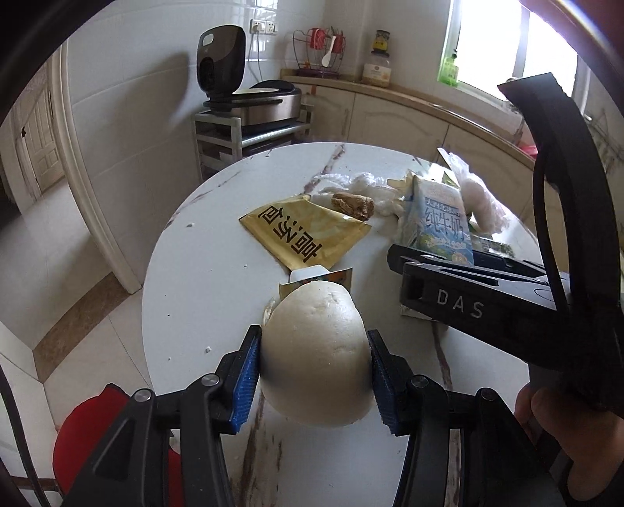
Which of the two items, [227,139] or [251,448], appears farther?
[227,139]

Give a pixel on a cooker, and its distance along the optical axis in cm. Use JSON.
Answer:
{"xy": [249, 105], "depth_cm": 66.3}

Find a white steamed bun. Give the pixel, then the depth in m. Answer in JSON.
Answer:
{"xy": [316, 351], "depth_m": 0.105}

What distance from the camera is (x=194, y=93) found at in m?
0.69

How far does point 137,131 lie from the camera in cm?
60.4

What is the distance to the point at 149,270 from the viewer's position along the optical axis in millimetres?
191

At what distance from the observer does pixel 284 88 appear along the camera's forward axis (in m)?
0.75

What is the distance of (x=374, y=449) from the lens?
115 millimetres

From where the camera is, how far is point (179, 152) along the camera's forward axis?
0.81 meters

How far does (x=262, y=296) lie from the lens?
0.602 feet

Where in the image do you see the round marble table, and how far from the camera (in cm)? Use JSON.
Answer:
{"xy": [202, 280], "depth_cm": 18.8}

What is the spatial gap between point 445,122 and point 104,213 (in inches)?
52.53

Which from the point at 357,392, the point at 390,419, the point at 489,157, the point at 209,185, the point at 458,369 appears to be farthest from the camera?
the point at 489,157

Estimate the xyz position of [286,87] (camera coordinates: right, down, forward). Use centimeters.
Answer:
(-9.5, -71.0, 74.4)

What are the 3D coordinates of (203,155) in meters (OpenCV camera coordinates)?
(-0.434, -0.468, 0.836)

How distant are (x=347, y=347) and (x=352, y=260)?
120 millimetres

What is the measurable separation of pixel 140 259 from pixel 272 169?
36.80 inches

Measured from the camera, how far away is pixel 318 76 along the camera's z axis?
94.3 centimetres

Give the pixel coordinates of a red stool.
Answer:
(78, 448)

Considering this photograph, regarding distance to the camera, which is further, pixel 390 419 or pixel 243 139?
pixel 243 139

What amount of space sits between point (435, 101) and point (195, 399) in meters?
1.62
